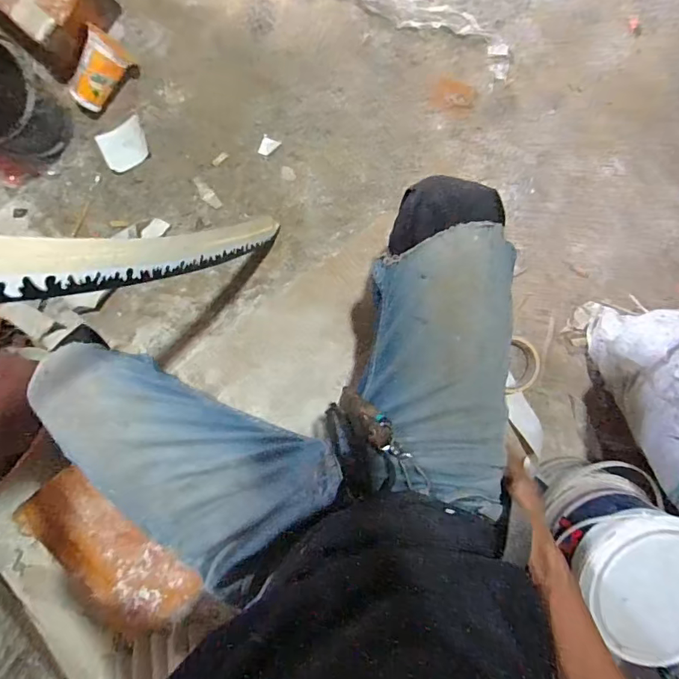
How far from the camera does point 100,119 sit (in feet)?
2.320

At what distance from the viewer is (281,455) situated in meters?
0.490

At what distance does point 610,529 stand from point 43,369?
2.290ft

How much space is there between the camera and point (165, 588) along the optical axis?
0.697 metres

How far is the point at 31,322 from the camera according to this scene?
672mm

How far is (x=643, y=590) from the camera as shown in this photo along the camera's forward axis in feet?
1.738

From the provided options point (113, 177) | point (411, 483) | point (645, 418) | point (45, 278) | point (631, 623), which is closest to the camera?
point (45, 278)

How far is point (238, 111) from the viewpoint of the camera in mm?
704

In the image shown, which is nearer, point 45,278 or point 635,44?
point 45,278

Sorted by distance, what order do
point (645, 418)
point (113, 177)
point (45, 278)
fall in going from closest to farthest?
1. point (45, 278)
2. point (645, 418)
3. point (113, 177)

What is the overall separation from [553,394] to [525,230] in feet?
0.932

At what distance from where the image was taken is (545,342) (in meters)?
0.754

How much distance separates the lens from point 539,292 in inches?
29.42

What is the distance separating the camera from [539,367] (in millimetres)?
748

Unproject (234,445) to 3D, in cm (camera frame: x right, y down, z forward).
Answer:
(-11.6, 11.9, 49.4)

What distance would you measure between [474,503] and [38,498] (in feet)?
2.011

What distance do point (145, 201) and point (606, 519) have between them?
80.6 cm

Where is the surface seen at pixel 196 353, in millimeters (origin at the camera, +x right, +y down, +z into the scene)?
(-235, 25, 747)

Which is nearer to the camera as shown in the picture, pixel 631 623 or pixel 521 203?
pixel 631 623

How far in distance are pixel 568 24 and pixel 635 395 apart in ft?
1.910

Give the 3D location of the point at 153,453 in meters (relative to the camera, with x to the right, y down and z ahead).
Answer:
(-0.198, 0.123, 0.480)

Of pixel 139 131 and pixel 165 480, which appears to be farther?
pixel 139 131

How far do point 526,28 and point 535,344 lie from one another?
1.616ft
